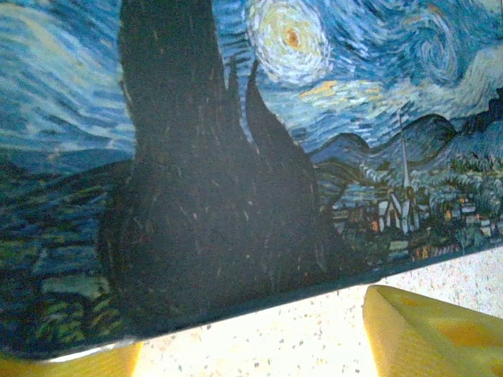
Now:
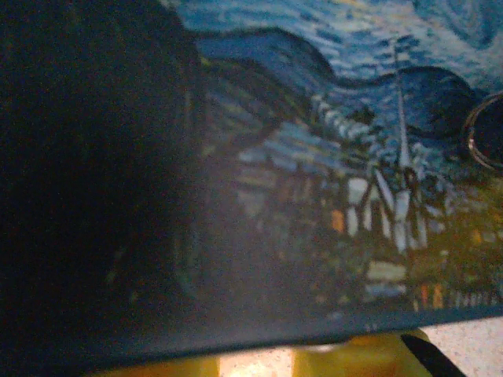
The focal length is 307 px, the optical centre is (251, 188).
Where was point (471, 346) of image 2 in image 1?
[464, 259]
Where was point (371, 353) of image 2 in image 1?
on the gripper
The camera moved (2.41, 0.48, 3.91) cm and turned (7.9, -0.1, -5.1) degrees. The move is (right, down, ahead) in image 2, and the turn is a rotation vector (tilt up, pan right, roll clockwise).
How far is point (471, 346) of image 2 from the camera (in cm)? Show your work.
Match in image 1: (464, 259)
Lens distortion: small
Corrected for the turn = (464, 259) rotated by (-7.9, 0.1, 5.1) degrees = (466, 325)
Shift in y = 325 - 346 = -21 px
Pixels from centre = 325 - 188 = 137 px
Depth = (focal length * move down - pixels from centre * move ahead) / shift = (307 * 0.48 - 137 * 3.91) / (-21) = (147.36 - 535.67) / (-21) = -388.31 / (-21) = 18.5 cm
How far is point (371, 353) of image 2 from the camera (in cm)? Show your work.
Match in image 1: it moves with the camera, so can't triangulate
Estimated depth ~ 5.7 cm
